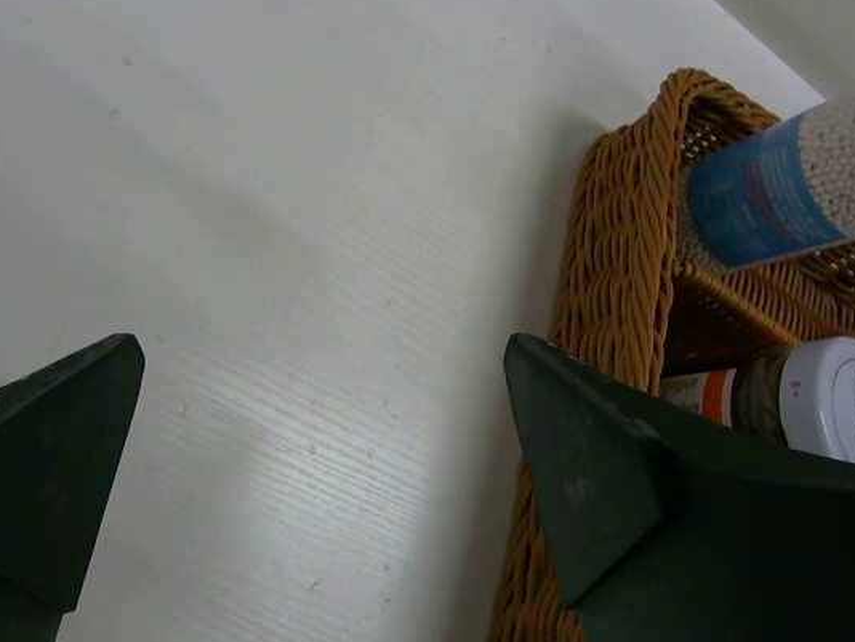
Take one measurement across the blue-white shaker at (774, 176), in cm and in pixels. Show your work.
True size ≈ 5.5 cm
Edge pixels: (763, 132), (794, 255)
Apparent size = √((794 - 763)² + (255 - 132)²) = 127 px
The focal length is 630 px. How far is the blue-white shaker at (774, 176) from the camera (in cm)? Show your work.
Depth = focal length × true size / apparent size = 630 × 5.5 / 127 = 27.3 cm
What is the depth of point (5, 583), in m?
0.09
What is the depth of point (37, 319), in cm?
20.0
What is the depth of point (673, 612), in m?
0.07
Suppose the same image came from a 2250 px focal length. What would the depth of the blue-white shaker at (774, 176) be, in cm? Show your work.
Depth = focal length × true size / apparent size = 2250 × 5.5 / 127 = 97.4 cm
